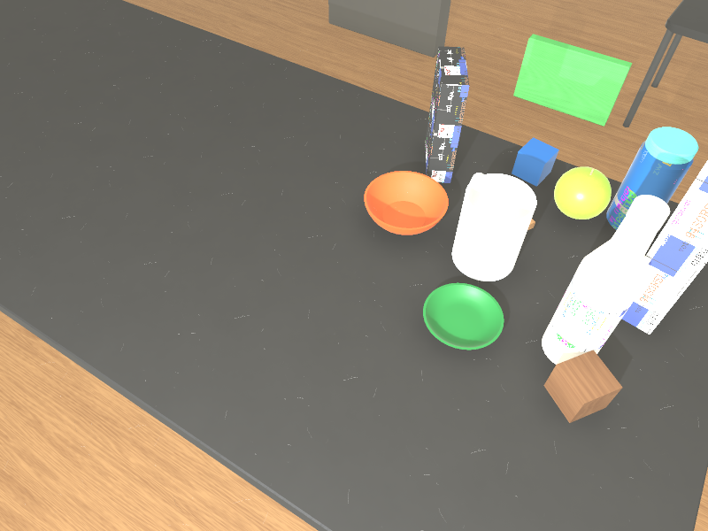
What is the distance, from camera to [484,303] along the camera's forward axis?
68.0 cm

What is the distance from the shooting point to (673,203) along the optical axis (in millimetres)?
807

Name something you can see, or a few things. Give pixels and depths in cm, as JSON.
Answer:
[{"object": "cube", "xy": [534, 161], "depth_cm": 80.3}]

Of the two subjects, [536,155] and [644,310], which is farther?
[536,155]

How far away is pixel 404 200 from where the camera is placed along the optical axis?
2.621 feet

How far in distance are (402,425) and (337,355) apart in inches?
4.31

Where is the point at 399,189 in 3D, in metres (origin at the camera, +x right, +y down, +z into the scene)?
(0.065, -0.109, 0.798)

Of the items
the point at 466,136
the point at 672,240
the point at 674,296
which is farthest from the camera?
the point at 466,136

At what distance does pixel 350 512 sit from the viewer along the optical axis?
0.53m

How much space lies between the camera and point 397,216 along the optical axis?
0.78 meters

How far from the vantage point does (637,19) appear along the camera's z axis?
3.00 m

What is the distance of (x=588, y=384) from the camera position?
57.0cm

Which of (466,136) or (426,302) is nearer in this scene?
(426,302)

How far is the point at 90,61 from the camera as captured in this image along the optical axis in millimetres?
1028

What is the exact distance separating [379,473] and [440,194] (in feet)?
1.27

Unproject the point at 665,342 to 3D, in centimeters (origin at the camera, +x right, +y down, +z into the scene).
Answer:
(37.0, 9.1, 65.9)

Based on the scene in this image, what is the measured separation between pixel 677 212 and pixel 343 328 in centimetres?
37.4

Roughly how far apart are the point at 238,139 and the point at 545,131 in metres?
1.83
